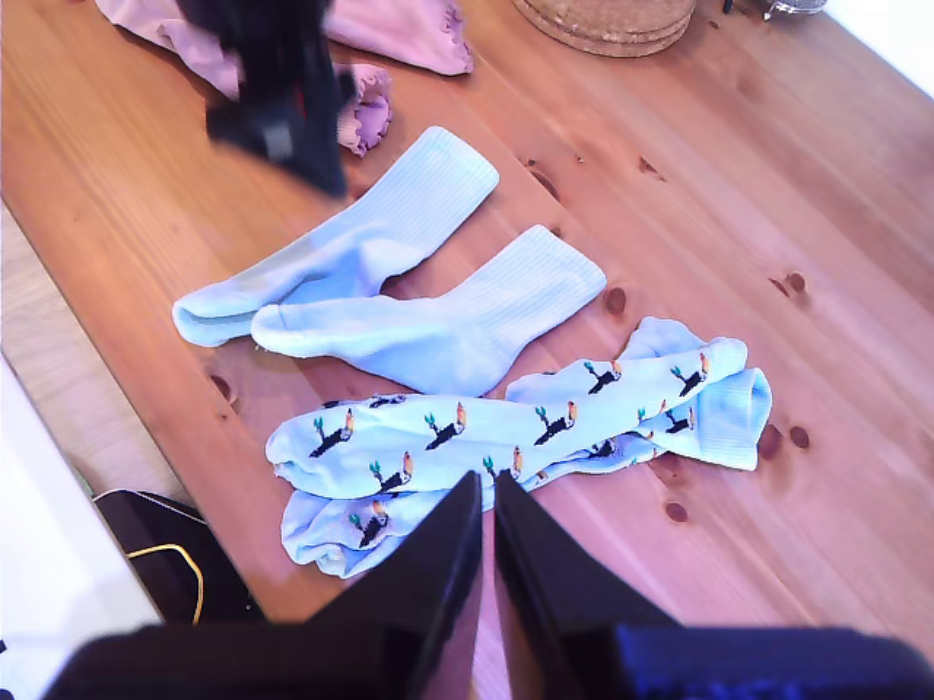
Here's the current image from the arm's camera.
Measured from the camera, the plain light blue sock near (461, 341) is 39.7 cm away.
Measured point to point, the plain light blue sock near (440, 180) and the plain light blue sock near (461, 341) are 13.5 cm apart.
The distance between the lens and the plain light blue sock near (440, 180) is 46.5 cm.
